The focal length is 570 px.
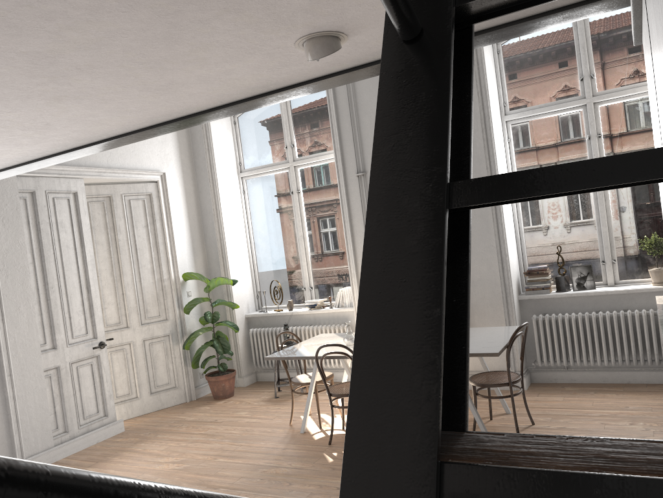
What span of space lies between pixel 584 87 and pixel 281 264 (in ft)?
14.0

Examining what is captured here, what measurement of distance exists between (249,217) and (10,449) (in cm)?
405

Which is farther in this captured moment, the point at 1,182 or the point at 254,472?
the point at 1,182

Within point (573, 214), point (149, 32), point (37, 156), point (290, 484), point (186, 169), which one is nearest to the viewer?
point (149, 32)

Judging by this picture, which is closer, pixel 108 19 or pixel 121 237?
pixel 108 19

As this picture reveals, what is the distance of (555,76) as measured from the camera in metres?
6.07

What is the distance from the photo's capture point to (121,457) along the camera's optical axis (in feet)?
18.0

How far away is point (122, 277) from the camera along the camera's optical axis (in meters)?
6.89

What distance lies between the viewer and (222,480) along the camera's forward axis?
460 centimetres

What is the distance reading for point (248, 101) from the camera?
2.53 metres

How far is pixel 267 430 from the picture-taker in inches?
226

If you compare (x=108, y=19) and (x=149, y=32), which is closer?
(x=108, y=19)

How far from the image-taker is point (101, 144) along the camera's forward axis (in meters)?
3.00

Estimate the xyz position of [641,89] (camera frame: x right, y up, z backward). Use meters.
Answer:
(3.06, 1.62, -5.67)

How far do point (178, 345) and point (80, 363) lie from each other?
1.41 metres

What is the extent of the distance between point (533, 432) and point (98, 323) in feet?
14.9

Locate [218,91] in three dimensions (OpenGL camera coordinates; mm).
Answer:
(-467, 669, -2372)

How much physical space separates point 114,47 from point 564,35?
550 centimetres

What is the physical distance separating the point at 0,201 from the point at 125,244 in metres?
1.69

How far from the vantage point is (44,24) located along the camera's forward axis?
1531mm

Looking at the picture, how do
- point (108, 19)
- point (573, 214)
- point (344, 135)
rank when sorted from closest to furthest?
point (108, 19) < point (573, 214) < point (344, 135)

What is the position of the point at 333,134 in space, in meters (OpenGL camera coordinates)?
(0.02, 1.41, -6.79)

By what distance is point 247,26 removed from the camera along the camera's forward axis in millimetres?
1723
